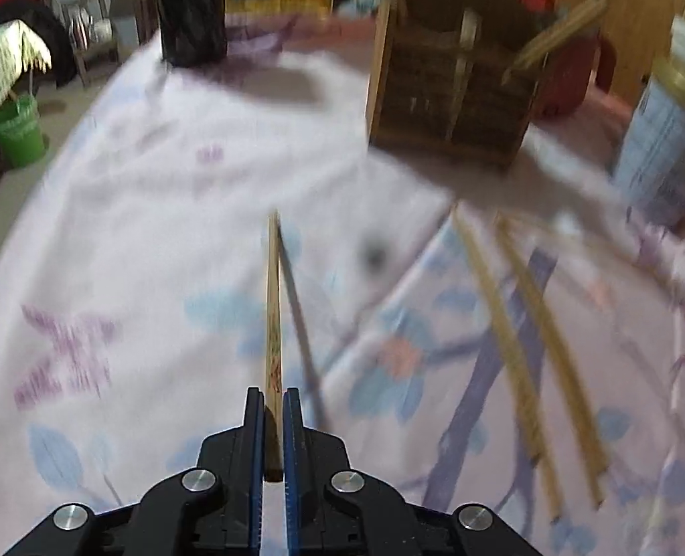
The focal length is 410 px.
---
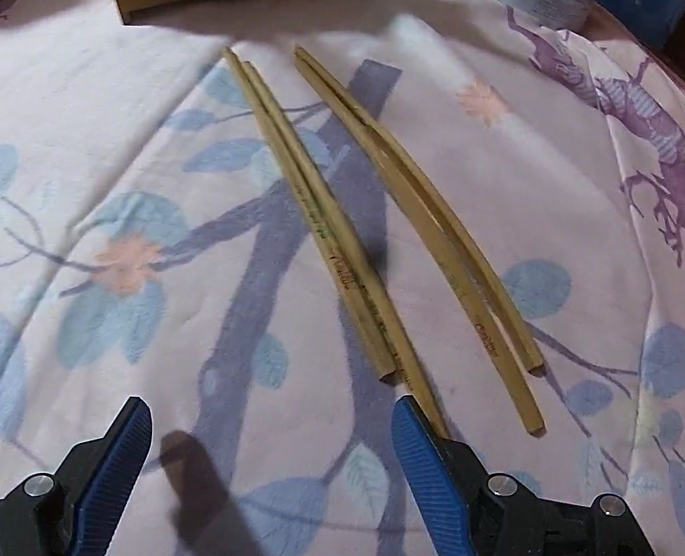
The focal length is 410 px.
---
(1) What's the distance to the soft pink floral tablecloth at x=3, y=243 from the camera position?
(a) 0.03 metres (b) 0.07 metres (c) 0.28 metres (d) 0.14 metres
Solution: d
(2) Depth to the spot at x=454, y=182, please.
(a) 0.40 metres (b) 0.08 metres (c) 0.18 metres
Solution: c
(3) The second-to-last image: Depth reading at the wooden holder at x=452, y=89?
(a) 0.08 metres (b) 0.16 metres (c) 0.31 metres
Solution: c
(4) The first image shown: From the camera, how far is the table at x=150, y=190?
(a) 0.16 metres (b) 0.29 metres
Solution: b
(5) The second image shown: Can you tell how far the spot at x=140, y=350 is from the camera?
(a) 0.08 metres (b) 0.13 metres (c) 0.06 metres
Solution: b
